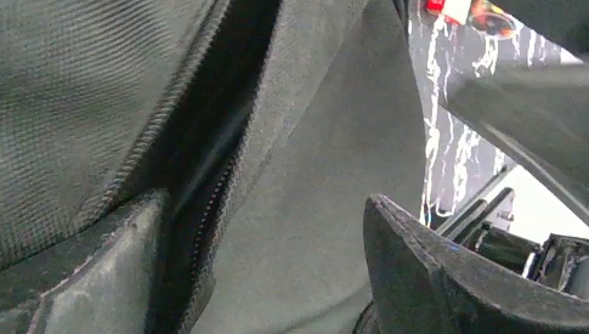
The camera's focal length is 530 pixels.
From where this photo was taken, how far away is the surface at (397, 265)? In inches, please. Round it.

4 in

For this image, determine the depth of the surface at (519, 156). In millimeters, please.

147 mm

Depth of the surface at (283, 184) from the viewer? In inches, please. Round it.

8 in

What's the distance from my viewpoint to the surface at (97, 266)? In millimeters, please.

90 mm

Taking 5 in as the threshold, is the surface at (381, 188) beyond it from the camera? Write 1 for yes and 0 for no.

1

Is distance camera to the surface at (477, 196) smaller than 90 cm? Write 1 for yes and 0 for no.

1

